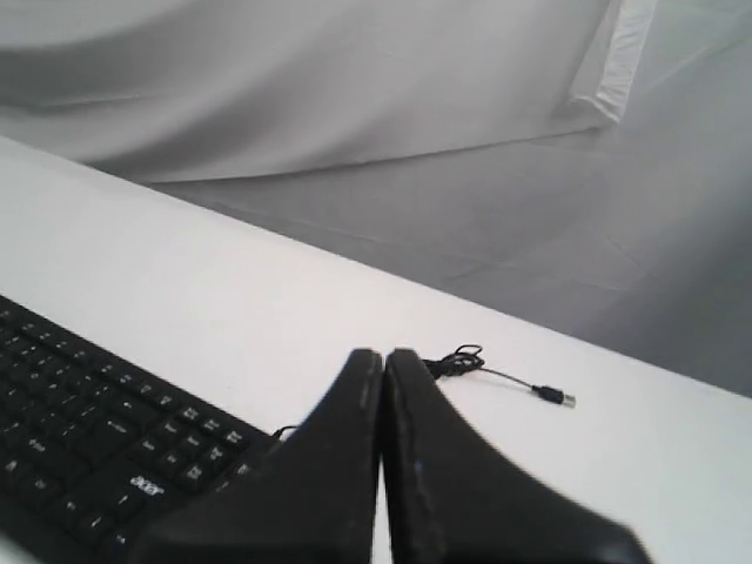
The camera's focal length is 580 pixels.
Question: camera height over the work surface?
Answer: Approx. 30.6 centimetres

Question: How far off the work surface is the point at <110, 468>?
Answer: Approx. 2.0 centimetres

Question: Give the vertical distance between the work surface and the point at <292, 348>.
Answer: Approx. 0.0 centimetres

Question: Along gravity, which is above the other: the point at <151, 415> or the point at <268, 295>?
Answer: The point at <151, 415>

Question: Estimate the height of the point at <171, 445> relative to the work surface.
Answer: Approx. 2.3 centimetres

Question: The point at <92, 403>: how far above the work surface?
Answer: Approx. 2.2 centimetres

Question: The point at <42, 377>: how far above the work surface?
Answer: Approx. 2.1 centimetres

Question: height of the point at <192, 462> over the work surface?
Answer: Approx. 2.3 centimetres

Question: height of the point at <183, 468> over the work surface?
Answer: Approx. 2.2 centimetres

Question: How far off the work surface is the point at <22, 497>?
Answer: Approx. 1.7 centimetres

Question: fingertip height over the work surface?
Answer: Approx. 22.7 centimetres

